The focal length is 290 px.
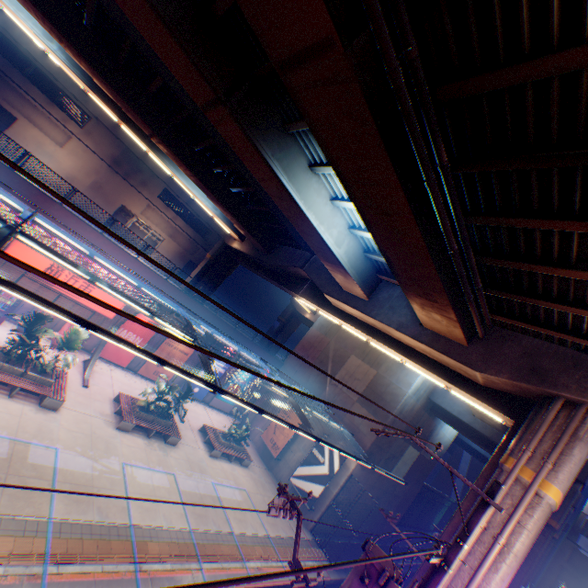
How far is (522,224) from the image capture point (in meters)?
7.19

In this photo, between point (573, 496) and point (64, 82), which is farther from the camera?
point (64, 82)

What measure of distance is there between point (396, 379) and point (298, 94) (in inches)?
851

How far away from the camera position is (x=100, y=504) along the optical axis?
447 inches

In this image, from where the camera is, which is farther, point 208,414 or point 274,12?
point 208,414

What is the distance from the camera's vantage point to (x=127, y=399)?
17719mm

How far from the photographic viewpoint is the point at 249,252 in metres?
27.0

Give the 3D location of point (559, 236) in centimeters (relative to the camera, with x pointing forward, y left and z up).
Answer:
(730, -659, 143)

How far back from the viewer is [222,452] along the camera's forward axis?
21594 millimetres

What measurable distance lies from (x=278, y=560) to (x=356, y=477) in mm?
8476

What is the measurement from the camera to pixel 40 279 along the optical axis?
1730cm

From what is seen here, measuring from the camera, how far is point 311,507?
69.1 feet

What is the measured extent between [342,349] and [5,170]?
1021 inches

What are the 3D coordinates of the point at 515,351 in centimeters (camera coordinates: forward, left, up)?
(1084, -818, -212)

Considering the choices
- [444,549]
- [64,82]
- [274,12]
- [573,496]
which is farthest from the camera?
[64,82]

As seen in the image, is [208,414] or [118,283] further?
[208,414]

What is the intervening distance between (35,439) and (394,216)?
51.8ft

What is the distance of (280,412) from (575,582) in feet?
104

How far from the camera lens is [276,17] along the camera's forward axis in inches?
212

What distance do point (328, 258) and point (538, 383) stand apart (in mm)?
9510

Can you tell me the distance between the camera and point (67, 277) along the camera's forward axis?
17969 mm

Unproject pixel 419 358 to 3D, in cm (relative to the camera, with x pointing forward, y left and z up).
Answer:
(1417, -605, -312)

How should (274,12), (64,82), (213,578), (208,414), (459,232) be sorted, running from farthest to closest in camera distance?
(64,82), (208,414), (213,578), (459,232), (274,12)
